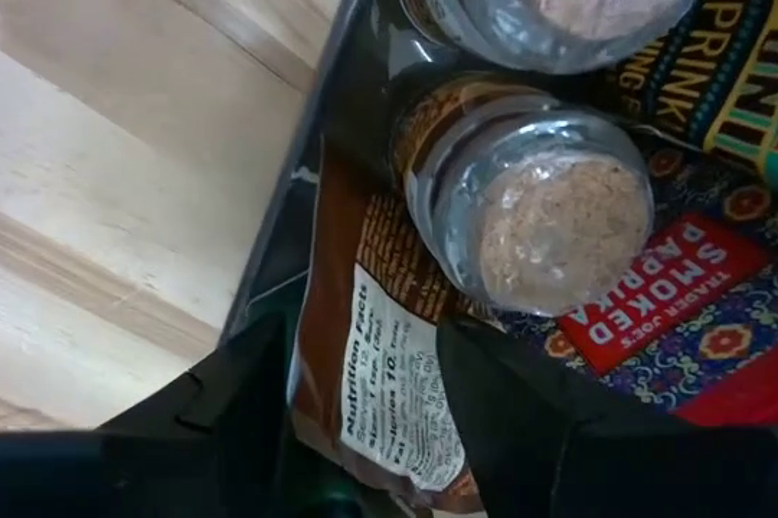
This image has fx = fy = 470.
The paprika tin at (670,294) is the target. Which way does the spice jar at (533,194) have to move in the image to reach it, right or left? Right.
Down or up in the picture: which way must the paprika tin at (670,294) go to end up at the spice jar at (533,194)? Up.
